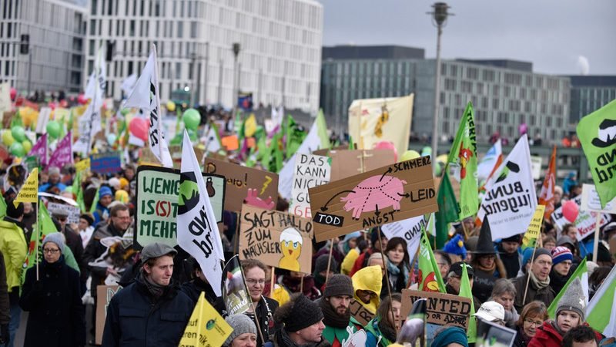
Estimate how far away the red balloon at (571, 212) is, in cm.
1411.7
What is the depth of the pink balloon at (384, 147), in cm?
1768.8
